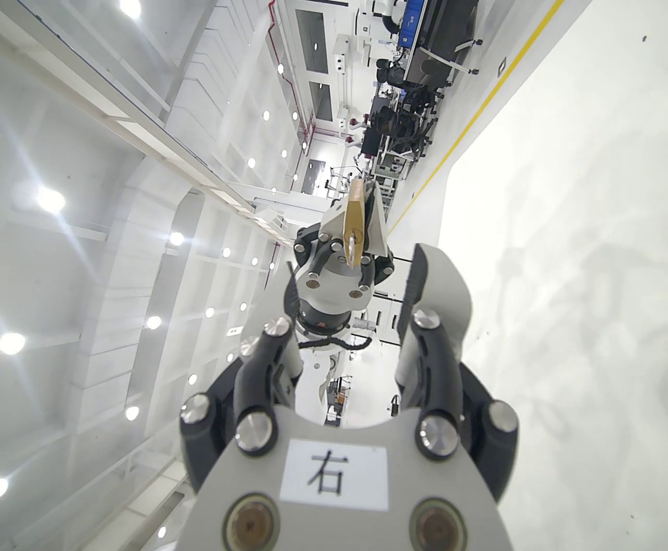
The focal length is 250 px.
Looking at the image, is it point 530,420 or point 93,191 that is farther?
point 93,191

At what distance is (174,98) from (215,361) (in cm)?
620.7

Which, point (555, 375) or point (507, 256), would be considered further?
point (507, 256)

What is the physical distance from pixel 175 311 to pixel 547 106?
594.3cm

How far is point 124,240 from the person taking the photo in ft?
12.05

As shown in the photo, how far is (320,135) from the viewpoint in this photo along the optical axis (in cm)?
792.4

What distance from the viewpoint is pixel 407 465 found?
2.45 inches

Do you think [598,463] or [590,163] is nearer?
[598,463]

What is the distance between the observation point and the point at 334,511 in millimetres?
55

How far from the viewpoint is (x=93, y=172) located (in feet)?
10.88

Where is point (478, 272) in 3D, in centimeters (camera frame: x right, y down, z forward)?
(23.7, 2.0, 42.0)

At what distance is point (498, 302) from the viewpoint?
0.35m

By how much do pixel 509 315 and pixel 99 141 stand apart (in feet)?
16.39

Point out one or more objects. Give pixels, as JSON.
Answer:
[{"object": "small silver key", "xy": [352, 246]}]

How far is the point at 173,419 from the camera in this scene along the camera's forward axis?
5.53 metres

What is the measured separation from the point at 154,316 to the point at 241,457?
5.86m

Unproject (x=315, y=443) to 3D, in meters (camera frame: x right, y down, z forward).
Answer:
(-0.006, 0.050, 0.067)

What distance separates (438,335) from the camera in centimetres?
9.1
